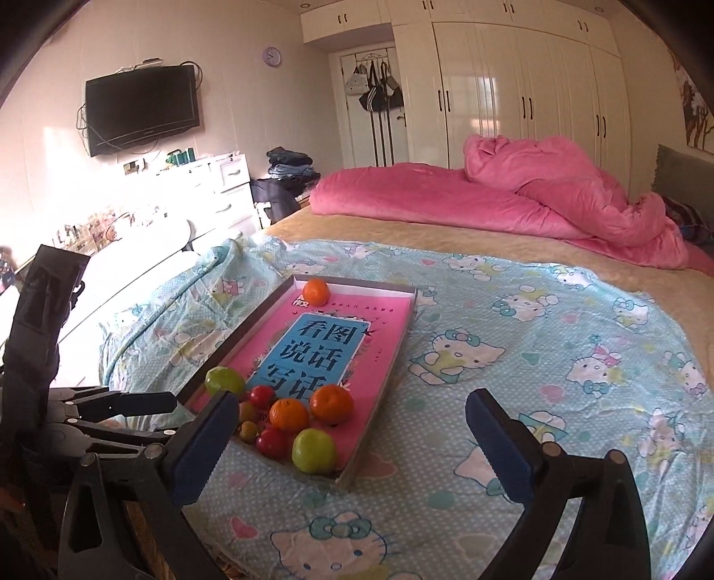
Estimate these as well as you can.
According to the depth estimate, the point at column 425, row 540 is 6.3 inches from the camera.
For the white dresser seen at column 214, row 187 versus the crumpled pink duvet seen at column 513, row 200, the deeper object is the white dresser.
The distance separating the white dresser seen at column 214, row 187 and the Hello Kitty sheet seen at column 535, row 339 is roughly 62.6 inches.
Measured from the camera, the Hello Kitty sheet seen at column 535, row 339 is 13.0 inches away.
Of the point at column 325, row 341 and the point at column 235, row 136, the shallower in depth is the point at column 325, row 341.
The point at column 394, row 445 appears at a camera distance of 9.6 inches.
